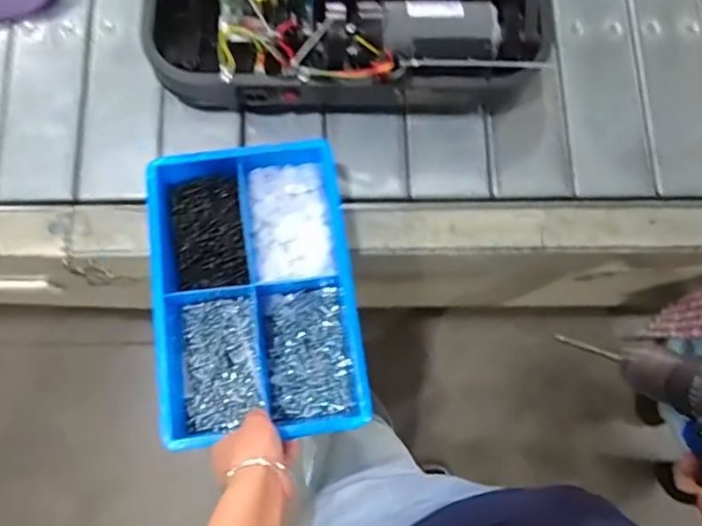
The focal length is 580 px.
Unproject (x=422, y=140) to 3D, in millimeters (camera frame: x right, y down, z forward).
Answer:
(87, -151, 709)

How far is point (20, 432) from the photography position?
1237mm

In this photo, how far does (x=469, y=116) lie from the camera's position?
713mm

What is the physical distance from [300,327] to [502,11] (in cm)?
41.5

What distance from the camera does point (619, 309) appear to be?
48.72 inches

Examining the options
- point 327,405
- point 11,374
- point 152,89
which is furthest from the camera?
point 11,374

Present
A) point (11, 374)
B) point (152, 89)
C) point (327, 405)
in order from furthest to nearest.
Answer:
1. point (11, 374)
2. point (152, 89)
3. point (327, 405)

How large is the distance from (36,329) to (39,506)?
0.386 m

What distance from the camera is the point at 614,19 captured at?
2.450ft

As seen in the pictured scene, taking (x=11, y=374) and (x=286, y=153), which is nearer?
(x=286, y=153)

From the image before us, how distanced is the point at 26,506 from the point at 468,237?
1148 millimetres

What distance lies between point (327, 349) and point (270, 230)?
146mm

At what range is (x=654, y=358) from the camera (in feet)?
1.545

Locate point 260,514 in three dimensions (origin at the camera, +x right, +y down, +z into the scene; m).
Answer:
(-0.070, 0.195, 0.451)

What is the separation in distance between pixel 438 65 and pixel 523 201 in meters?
0.191

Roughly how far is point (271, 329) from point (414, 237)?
0.654 feet

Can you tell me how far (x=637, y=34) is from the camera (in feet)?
2.467

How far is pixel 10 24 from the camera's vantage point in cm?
71.4

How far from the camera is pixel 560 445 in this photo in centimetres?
157.9

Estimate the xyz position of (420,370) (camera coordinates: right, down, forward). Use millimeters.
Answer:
(162, 252, 1370)

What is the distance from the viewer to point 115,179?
67.9cm

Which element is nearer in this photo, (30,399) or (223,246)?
(223,246)
